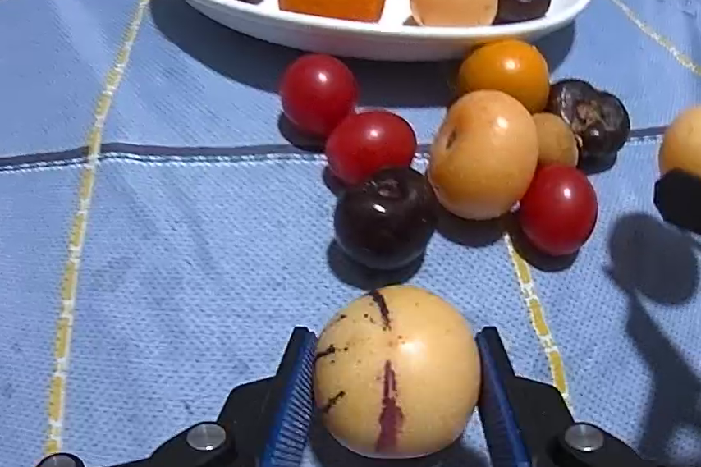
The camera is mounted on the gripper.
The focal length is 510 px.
The pale yellow round fruit seen at (398, 375) appears at a camera distance of 0.10 m.
Measured across, the pale yellow round fruit seen at (398, 375) comes to 0.04 m.
